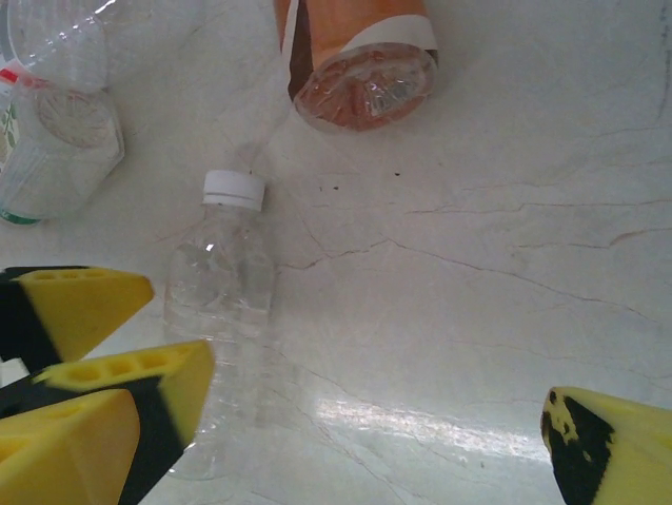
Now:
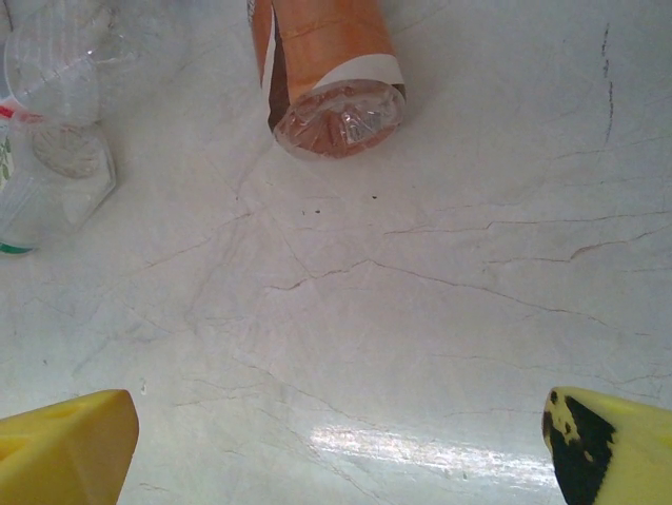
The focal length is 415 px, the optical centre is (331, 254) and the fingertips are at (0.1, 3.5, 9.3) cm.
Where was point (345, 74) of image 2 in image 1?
[374, 37]
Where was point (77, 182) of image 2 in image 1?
[85, 152]
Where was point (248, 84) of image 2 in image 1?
[264, 50]
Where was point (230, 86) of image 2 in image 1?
[245, 52]
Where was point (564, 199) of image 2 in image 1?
[606, 181]
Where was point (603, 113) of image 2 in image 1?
[657, 86]
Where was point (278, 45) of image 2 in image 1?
[301, 4]
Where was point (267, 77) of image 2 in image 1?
[288, 40]
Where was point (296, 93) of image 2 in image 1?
[320, 57]
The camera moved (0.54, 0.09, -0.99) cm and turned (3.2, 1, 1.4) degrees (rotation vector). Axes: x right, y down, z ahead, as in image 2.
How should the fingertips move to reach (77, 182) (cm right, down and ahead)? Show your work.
Match in image 1: (85, 152)
Lens distortion: small
Corrected for the turn = (85, 152) rotated by (-3.2, -1, -1.4) degrees = (76, 181)
Parallax in x = 76 - 77 = -1 px, too small to triangulate
Depth ≈ 27.8 cm
Right of the camera ≈ -17.2 cm
Down from the camera ≈ -4.8 cm
Offset = (right, down, depth) - fingertips = (-17.2, -4.8, 27.8) - (0.1, 3.5, 9.3) = (-17.3, -8.3, 18.5) cm
Between the fingers? no
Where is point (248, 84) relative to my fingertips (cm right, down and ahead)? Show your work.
Match in image 1: (264, 50)
Lens distortion: small
Corrected for the turn = (264, 50) rotated by (-3.2, -1, -1.4) degrees = (254, 79)
Parallax in x = 254 - 248 = 6 px, too small to triangulate
Depth ≈ 24.8 cm
Right of the camera = (x - centre x) * depth / focal length = (248 - 331) * 24.8 / 415 = -5.0 cm
Down from the camera = (y - centre y) * depth / focal length = (84 - 254) * 24.8 / 415 = -10.2 cm
Offset = (right, down, depth) - fingertips = (-5.0, -10.2, 24.8) - (0.1, 3.5, 9.3) = (-5.1, -13.7, 15.5) cm
Between the fingers? no
